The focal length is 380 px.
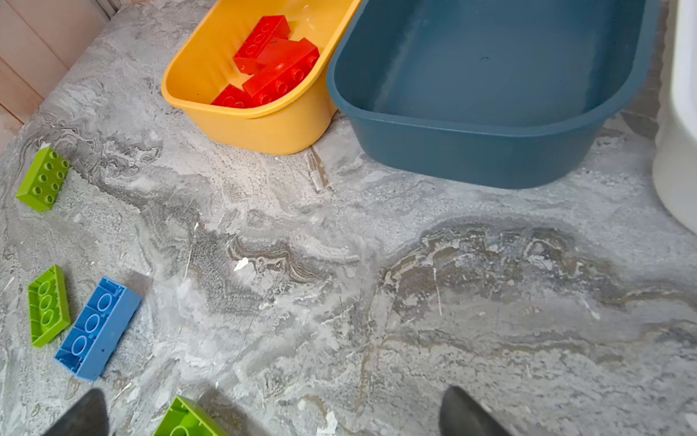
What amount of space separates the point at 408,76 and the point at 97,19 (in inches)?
25.95

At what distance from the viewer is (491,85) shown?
30.5 cm

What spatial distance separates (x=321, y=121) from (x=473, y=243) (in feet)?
0.453

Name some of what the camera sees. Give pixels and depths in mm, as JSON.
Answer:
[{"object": "table", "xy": [459, 301], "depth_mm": 238}]

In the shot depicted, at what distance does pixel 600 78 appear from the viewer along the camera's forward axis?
0.284m

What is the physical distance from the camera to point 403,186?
0.285 meters

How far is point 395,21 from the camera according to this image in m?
0.326

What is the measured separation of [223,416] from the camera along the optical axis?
23.3cm

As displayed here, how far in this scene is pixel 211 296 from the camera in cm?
27.6

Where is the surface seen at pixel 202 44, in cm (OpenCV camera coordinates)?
(-14.4, -15.9, 34.0)

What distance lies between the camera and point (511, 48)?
0.319 m

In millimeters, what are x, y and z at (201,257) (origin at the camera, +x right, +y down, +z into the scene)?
(-124, 31, 297)

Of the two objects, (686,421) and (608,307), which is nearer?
(686,421)

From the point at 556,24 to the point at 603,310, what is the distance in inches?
8.30

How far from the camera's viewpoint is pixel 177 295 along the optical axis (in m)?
0.285

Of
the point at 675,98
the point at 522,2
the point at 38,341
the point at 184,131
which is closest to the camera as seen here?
the point at 675,98

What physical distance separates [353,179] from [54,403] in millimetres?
285

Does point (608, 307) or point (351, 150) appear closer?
point (608, 307)
